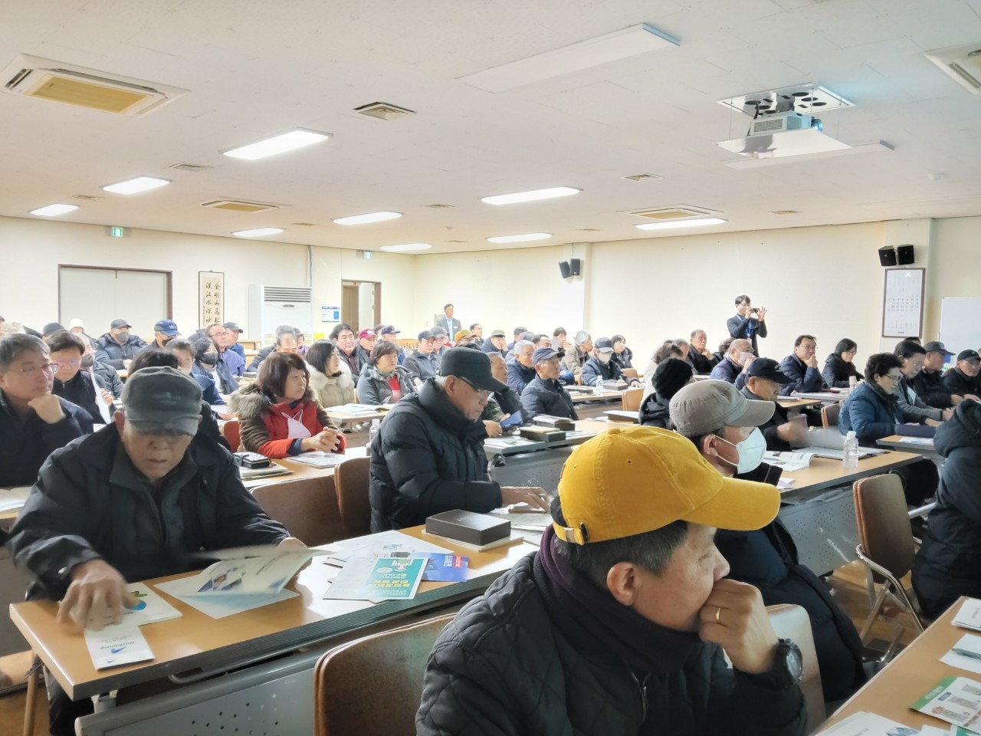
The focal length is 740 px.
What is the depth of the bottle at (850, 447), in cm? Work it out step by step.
Opposite edges: (851, 430), (850, 468)
True size ≈ 17.8 cm
Size in pixels = √((851 - 850)² + (468 - 430)²) = 38 px
Distance = focal length · true size / size in pixels = 740 · 17.8 / 38 = 346.6 cm
